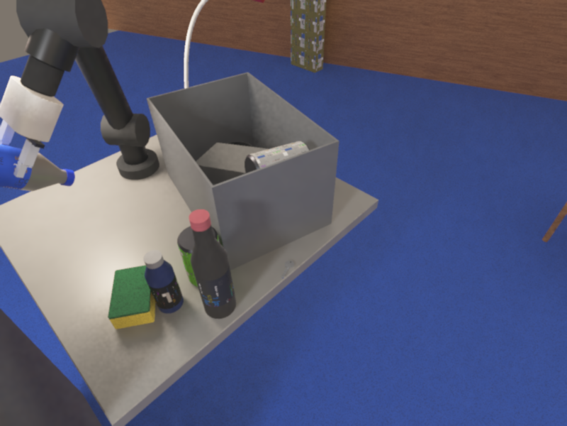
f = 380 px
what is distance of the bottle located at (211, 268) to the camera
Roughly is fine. 0.59 m.
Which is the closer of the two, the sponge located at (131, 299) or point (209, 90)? The sponge located at (131, 299).
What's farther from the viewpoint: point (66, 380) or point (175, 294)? Point (66, 380).
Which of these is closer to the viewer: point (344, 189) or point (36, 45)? Point (36, 45).
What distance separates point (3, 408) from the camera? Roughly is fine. 0.56 m.
